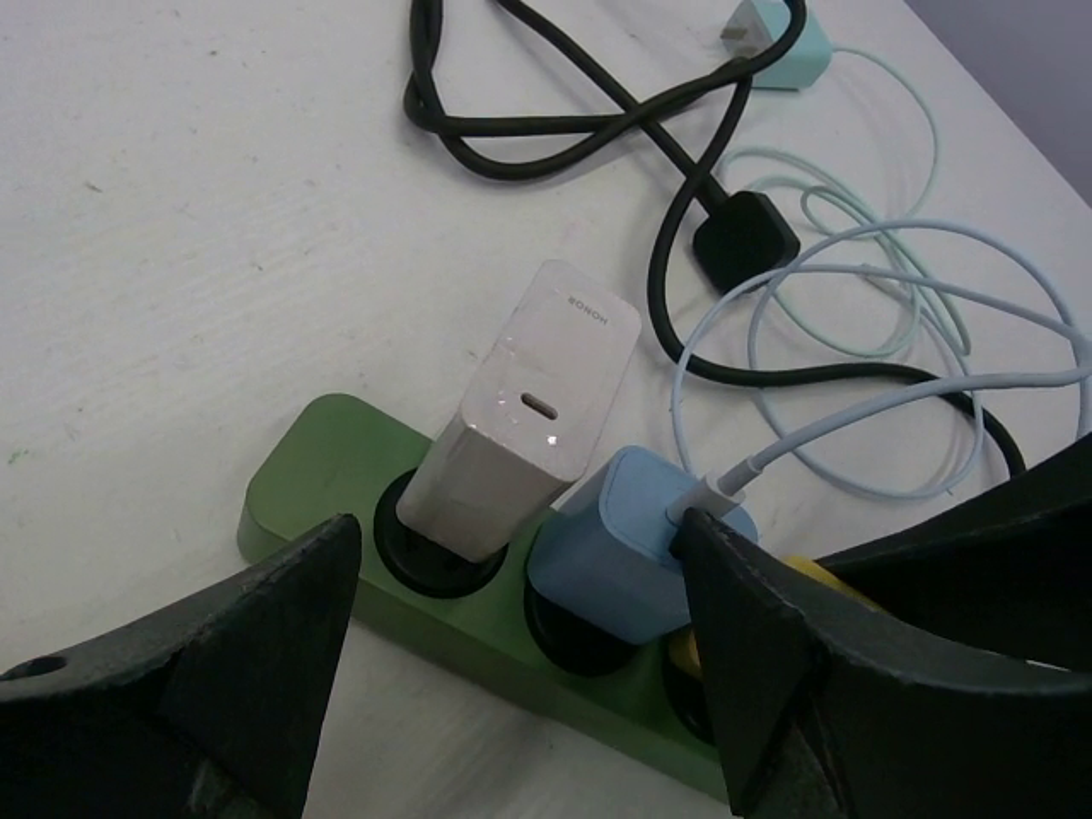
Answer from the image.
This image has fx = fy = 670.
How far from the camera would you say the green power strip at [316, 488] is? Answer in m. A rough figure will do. 0.17 metres
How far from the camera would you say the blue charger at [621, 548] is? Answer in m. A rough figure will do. 0.15 metres
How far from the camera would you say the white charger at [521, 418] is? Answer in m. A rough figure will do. 0.13 metres
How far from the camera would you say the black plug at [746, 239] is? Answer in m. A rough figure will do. 0.27 metres
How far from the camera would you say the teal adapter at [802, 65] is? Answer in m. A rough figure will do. 0.35 metres
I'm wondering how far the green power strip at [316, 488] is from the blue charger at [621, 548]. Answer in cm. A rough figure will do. 8 centimetres
